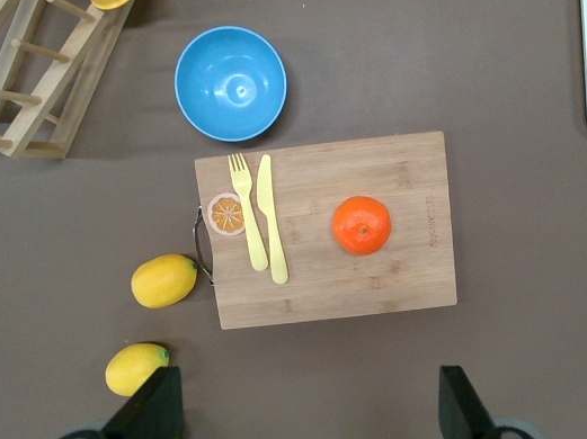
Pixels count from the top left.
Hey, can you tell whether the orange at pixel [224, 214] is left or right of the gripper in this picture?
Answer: left
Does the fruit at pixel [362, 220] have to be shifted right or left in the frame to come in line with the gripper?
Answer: left
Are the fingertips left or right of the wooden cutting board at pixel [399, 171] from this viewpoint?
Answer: left
